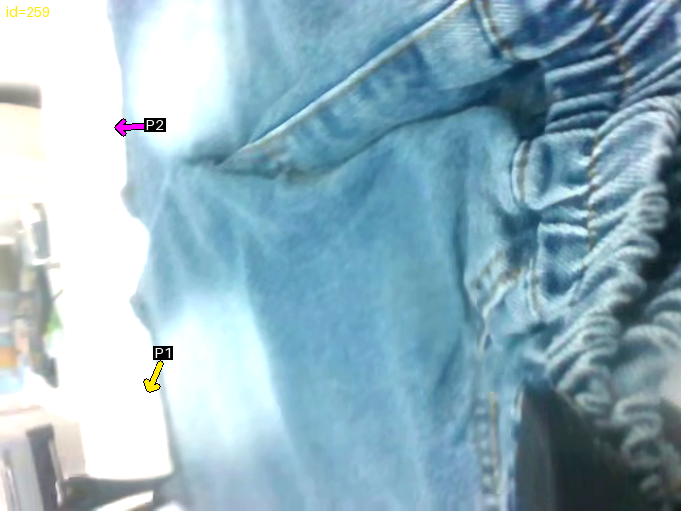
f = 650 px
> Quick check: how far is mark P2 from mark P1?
Somewhere around 23.8 centimeters.
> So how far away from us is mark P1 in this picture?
58.3 centimeters.
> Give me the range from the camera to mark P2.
That's 58.9 centimeters.
